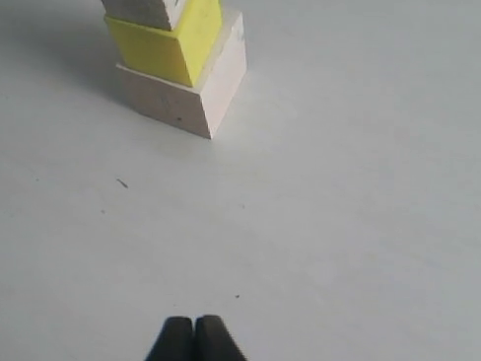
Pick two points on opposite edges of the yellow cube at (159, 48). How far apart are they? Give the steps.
True size ~ 7.5 cm
Endpoints: (121, 55), (216, 38)
Apparent size = sqrt((216 - 121)**2 + (55 - 38)**2) = 97 px
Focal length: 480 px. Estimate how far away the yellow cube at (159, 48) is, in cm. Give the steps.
Depth = focal length * true size / apparent size = 480 * 7.5 / 97 = 37.1 cm
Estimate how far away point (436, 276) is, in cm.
38.1
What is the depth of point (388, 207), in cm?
40.4
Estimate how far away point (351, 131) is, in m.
0.43
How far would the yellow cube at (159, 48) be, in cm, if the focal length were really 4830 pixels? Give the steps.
Depth = focal length * true size / apparent size = 4830 * 7.5 / 97 = 373.5 cm
